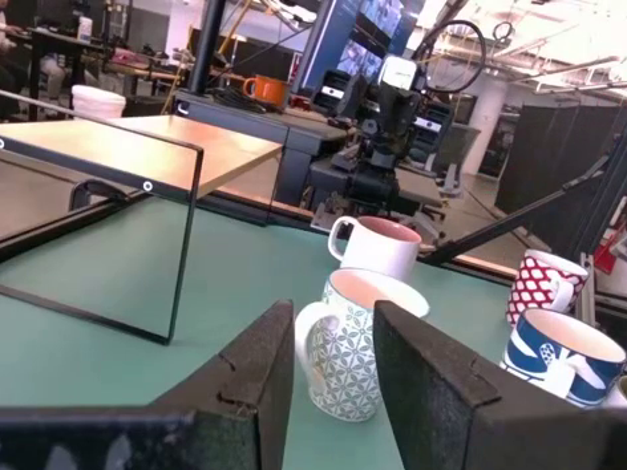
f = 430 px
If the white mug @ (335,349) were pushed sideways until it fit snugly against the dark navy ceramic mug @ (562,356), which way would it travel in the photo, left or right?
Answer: right
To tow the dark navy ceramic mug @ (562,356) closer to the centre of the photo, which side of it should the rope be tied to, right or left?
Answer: left
